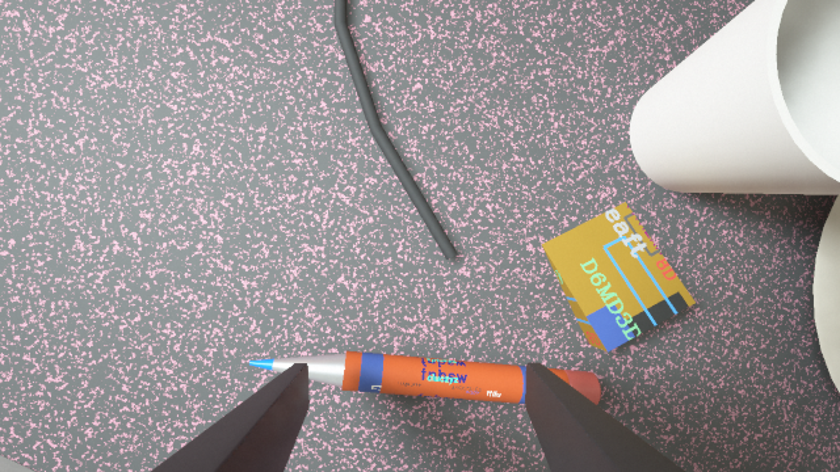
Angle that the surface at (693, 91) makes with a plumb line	8°
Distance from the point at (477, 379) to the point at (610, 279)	7.1 centimeters
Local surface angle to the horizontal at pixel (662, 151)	82°
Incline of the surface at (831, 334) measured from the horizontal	16°
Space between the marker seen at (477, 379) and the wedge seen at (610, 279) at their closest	1.0 centimeters
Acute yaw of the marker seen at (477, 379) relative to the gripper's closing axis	7°
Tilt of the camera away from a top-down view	8°
